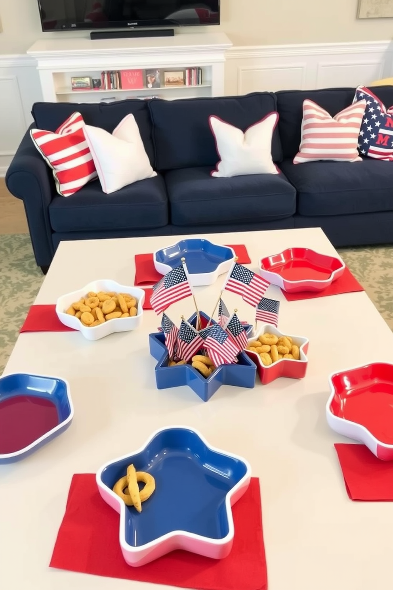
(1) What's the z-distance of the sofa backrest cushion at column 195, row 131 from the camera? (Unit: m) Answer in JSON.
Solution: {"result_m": 4.42}
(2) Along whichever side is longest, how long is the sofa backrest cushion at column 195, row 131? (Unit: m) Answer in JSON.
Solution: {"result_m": 0.68}
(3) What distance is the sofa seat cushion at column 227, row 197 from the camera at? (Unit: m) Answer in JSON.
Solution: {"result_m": 4.12}
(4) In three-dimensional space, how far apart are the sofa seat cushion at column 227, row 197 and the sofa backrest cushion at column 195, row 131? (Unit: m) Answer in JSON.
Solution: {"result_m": 0.52}
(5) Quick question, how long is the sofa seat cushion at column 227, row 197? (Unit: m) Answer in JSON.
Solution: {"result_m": 0.65}
